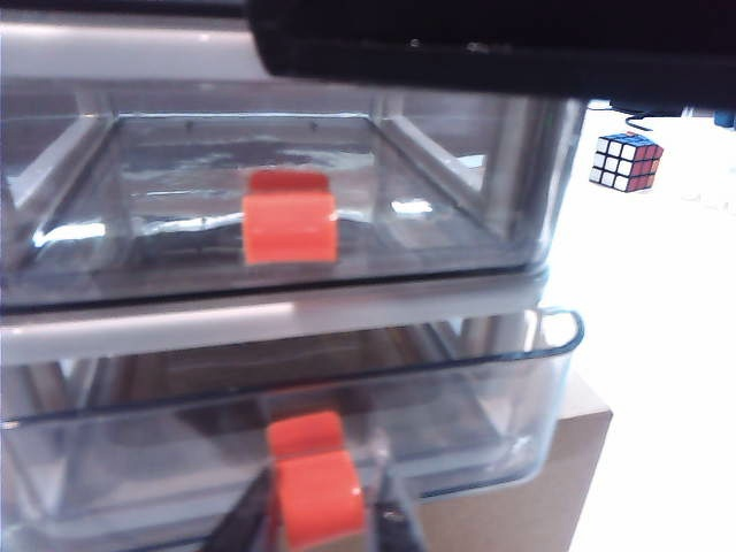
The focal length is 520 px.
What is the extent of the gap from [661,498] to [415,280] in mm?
212

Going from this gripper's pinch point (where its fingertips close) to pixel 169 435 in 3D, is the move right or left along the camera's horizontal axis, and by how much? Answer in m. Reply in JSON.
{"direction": "left", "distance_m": 0.039}

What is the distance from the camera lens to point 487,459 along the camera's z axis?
145mm

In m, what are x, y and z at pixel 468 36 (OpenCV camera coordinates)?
(0.011, -0.029, 0.063)

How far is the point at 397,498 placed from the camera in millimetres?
86

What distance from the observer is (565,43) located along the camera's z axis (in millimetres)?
60

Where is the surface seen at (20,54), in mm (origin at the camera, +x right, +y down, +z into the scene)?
(-53, -33, 78)

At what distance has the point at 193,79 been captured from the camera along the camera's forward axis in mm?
85

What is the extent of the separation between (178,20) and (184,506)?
10.6 centimetres

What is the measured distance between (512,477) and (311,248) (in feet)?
0.31

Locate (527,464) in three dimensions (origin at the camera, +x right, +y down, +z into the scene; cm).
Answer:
(4.2, 5.3, 14.8)

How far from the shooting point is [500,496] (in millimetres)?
167

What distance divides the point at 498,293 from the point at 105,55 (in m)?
0.09

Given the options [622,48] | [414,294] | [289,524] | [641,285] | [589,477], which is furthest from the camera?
[641,285]

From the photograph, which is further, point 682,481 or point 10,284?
point 682,481

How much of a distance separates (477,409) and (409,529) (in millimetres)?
62

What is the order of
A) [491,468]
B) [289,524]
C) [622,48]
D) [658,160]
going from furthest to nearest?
[658,160], [491,468], [289,524], [622,48]

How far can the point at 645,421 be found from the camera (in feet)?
0.98

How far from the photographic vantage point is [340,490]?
8.9 centimetres

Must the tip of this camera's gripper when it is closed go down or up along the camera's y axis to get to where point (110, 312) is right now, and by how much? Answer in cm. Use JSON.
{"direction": "up", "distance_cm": 3.1}

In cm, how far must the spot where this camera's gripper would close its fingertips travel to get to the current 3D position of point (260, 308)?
3.7

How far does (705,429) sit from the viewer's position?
294 millimetres

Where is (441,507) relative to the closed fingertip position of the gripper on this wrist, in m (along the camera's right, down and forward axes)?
(0.029, 0.033, 0.066)

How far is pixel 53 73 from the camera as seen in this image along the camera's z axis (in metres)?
0.08

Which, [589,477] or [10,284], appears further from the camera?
[589,477]

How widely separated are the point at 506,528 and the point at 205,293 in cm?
13.2
